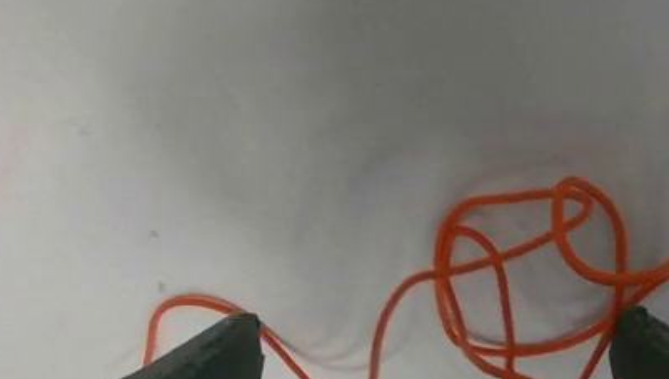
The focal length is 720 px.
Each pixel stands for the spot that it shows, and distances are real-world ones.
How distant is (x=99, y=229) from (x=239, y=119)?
5.9cm

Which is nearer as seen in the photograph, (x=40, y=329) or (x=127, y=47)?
(x=127, y=47)

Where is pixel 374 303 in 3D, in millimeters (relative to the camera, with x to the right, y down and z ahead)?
(10, 27, 171)

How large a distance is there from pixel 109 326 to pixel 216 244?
0.179ft

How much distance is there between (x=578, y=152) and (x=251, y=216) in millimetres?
78

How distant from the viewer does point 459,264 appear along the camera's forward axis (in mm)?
156

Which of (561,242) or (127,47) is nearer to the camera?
(561,242)

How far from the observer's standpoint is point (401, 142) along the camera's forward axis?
0.147 metres

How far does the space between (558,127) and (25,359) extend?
0.186 meters

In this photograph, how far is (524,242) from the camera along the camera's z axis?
0.147 meters

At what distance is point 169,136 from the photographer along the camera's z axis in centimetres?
17.1

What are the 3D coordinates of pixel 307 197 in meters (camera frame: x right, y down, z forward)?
(-0.005, 0.002, 0.164)

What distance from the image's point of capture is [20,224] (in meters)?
0.207

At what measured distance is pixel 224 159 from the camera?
16.8cm

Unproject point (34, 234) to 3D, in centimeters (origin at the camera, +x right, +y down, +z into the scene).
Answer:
(-8.0, 1.3, 20.7)

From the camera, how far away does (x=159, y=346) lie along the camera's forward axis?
0.691 feet

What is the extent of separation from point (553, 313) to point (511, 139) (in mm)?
42

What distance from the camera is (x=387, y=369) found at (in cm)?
18.0

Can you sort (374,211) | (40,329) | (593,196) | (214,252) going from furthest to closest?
(40,329), (214,252), (374,211), (593,196)

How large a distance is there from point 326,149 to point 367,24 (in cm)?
3.0

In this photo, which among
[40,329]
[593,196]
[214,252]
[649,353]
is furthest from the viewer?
[40,329]

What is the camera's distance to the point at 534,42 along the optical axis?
0.126 meters

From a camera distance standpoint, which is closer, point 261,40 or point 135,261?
point 261,40
